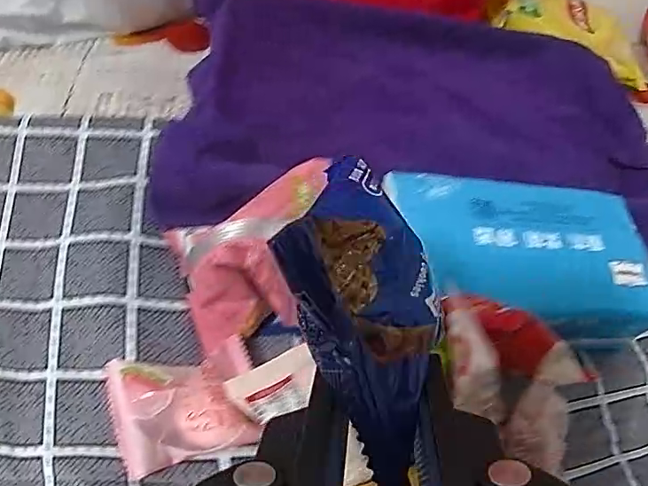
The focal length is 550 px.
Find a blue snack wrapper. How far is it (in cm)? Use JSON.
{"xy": [353, 262], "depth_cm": 9.8}
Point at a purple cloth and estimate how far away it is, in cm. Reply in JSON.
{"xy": [299, 78], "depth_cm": 39.8}
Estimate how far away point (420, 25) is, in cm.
44.7
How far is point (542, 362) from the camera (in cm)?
21.3
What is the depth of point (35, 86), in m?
0.340
